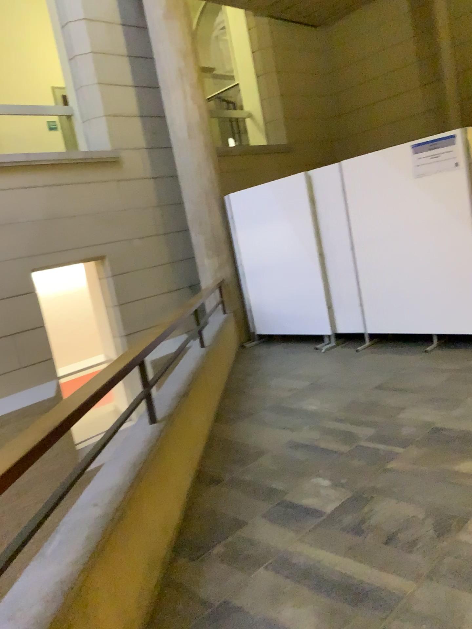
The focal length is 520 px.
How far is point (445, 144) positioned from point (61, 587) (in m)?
4.41

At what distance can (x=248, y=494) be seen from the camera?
2936mm

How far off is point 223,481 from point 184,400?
2.02 ft

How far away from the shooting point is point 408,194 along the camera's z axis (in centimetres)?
487

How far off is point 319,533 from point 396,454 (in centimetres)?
85

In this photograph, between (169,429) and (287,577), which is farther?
(169,429)

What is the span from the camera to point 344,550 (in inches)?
89.6

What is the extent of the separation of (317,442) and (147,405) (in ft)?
3.74

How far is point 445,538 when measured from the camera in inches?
87.4

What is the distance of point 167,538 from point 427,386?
8.05 ft

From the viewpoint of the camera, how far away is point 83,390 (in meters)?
2.10

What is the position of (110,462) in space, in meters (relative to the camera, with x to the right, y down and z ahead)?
(-0.58, 0.72, 2.45)

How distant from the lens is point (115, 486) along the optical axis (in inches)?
87.7

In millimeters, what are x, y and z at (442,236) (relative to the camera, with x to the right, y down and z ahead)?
(1881, -650, 4754)

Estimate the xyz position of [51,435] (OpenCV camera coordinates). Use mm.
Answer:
(-581, 404, 1664)

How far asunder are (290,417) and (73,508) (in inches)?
86.1

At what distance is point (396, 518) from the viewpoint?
244 centimetres

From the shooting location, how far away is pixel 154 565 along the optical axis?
7.51 feet

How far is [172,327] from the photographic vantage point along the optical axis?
3.79m
